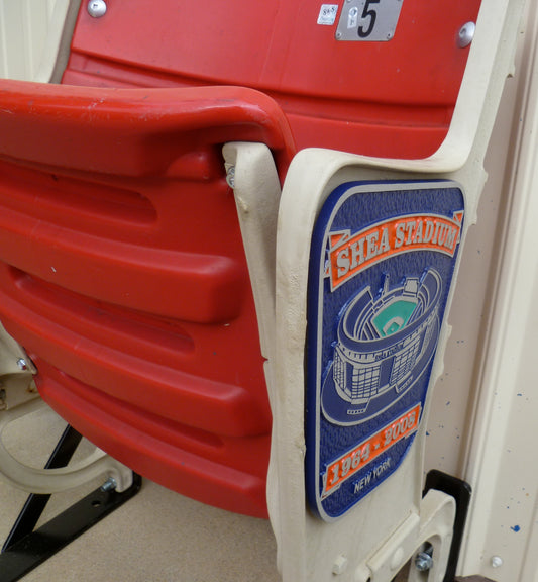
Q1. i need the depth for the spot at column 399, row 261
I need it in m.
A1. 0.710

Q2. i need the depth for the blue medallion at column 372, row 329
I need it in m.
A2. 0.712

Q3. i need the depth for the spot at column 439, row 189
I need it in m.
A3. 0.743

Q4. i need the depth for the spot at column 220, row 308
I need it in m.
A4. 0.721

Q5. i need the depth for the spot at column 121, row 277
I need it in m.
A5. 0.741

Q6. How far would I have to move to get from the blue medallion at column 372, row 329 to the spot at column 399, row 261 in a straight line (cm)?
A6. 6.0

